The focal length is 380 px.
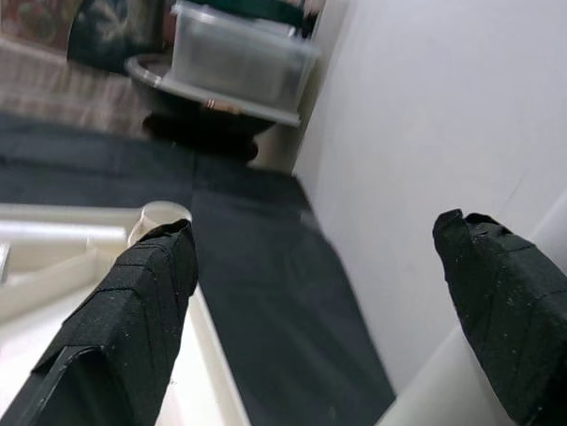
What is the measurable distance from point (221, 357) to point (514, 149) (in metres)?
0.27

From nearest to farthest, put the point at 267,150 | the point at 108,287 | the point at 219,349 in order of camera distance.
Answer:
1. the point at 108,287
2. the point at 219,349
3. the point at 267,150

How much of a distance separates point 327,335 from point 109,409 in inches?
12.81

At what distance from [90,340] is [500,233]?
0.08m

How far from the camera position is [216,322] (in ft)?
1.10

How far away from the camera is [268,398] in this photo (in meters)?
0.28

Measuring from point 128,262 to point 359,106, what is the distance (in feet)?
1.60

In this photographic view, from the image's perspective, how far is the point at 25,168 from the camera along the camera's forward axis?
469 millimetres

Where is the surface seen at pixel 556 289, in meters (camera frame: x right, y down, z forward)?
(0.048, 0.014, 0.068)

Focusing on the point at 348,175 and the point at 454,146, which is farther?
the point at 348,175

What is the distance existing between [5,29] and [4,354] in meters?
0.93

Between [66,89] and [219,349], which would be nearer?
[219,349]

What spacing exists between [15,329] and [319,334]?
24.5cm

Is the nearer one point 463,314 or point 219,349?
point 463,314

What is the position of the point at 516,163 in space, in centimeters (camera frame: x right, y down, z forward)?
(16.7, -3.5, 27.2)

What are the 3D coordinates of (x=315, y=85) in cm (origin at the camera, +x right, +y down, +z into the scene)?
(5.5, -22.1, 66.0)

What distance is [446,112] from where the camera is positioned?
355 mm

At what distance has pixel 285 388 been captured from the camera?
0.977 ft

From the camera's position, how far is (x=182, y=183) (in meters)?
0.58

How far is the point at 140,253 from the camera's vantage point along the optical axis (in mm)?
80

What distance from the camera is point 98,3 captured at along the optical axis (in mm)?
854

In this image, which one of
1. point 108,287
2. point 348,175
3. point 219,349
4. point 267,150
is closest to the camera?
point 108,287

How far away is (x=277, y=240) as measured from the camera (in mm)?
514
